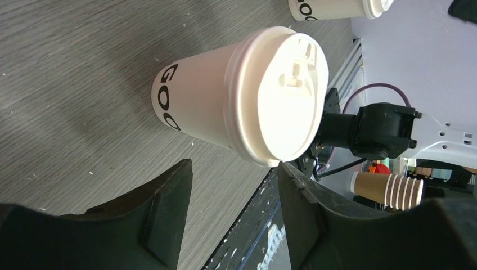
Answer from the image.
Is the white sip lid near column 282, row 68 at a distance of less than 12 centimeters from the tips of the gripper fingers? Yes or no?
Yes
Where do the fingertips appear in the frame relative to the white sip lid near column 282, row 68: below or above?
Below
